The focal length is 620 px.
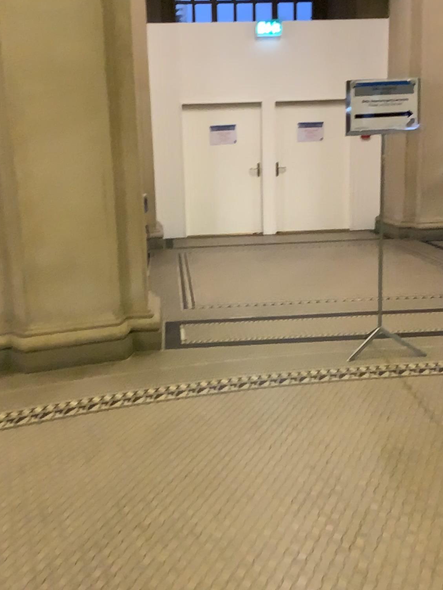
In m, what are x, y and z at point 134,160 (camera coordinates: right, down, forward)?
(-0.59, -0.91, 4.17)

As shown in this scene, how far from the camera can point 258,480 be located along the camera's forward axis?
264cm

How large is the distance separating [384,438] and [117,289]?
6.74 feet

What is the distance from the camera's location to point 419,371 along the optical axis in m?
3.83

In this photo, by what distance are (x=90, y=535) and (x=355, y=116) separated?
281 centimetres

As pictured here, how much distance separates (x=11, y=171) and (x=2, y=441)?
1.67 m

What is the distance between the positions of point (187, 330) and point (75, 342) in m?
0.90

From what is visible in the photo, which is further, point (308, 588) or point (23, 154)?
point (23, 154)

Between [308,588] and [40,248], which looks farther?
[40,248]

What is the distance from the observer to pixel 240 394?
3547mm

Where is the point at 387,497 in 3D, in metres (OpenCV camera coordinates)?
(0.65, 0.79, 2.48)

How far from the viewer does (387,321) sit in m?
4.78

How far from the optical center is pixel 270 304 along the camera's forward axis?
4978 mm

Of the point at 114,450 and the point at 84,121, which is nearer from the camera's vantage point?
the point at 114,450

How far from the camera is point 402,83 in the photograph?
383cm

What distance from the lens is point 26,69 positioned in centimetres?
366

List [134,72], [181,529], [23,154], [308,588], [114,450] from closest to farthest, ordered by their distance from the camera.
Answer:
1. [308,588]
2. [181,529]
3. [114,450]
4. [23,154]
5. [134,72]

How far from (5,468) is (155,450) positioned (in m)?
0.66

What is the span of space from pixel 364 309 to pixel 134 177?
2.06m

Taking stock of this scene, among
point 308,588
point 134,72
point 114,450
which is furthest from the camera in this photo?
point 134,72

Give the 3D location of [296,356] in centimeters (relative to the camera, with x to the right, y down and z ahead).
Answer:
(50, 41, 416)

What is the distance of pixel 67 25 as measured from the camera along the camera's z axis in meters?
3.69

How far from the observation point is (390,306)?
16.2 ft
